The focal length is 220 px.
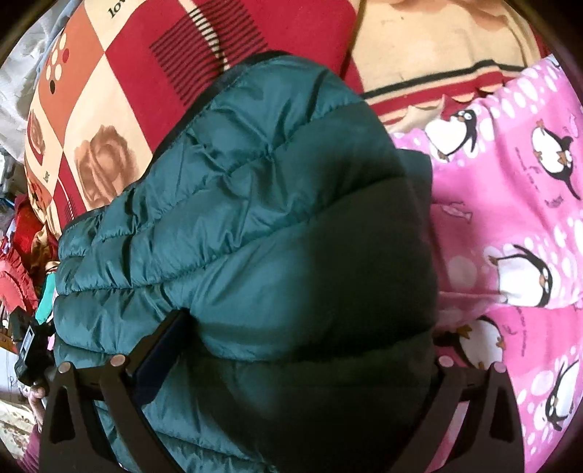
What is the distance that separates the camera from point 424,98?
0.388ft

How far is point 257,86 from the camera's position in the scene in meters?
0.079

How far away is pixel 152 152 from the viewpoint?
0.688 ft

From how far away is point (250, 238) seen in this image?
8.1cm

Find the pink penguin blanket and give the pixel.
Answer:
(510, 218)

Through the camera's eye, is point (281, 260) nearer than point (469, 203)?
Yes

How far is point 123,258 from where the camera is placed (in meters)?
0.115

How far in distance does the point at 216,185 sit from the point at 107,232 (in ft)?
0.371

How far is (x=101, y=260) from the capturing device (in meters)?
0.119

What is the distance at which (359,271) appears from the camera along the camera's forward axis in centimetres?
5.9

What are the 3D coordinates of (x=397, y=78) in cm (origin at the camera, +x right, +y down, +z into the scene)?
(9.0, -13.3, 11.9)

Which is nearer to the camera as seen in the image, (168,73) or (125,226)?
(125,226)

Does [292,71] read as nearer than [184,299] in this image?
Yes

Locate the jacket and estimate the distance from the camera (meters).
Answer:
(254, 181), 0.081 meters

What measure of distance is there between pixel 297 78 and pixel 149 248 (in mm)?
111

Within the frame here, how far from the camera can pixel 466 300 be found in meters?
0.081

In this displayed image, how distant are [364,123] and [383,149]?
1.3 cm

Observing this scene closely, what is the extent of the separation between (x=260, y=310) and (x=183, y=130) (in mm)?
108

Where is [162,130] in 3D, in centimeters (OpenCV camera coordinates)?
(-12.9, -12.8, 19.2)
